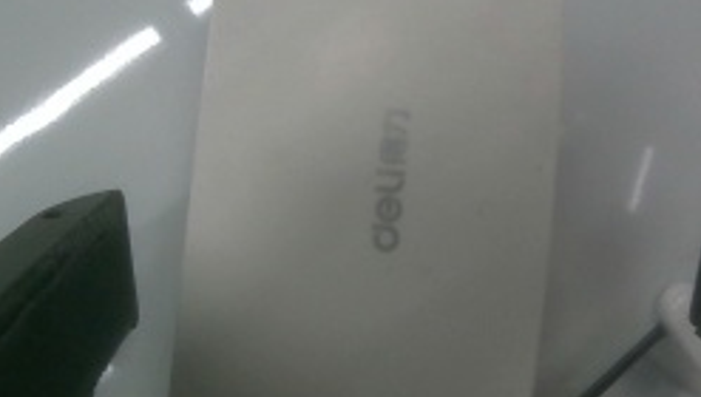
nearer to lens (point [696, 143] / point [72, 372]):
point [72, 372]
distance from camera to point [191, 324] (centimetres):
9
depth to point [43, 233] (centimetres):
8
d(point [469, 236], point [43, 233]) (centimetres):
7
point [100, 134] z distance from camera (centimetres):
11
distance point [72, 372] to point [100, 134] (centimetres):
5
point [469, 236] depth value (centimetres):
11
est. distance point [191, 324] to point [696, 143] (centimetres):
12
